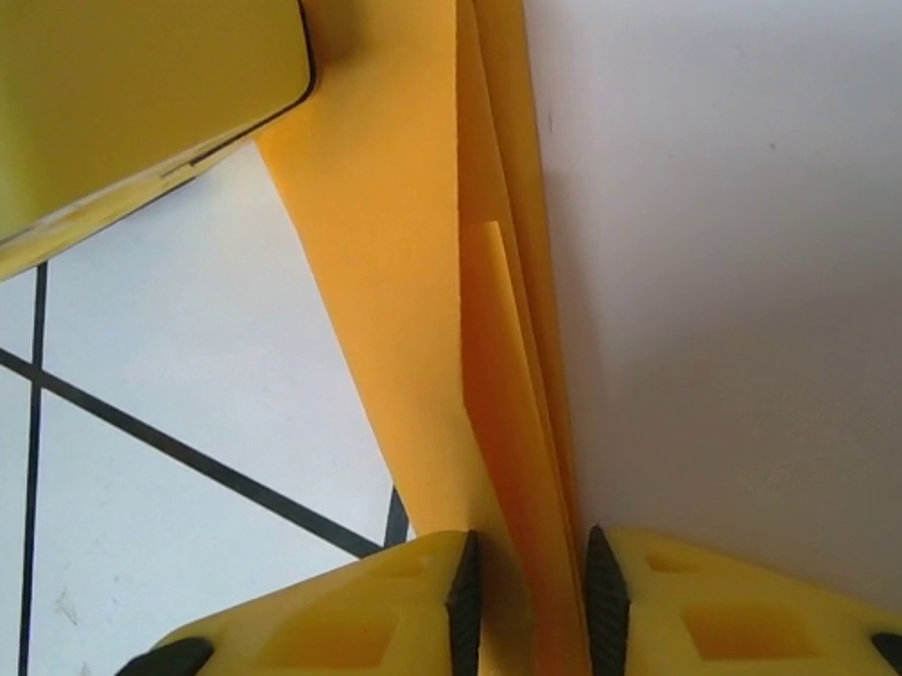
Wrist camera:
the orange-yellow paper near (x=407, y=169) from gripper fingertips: 55 mm
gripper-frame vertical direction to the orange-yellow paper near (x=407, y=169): up
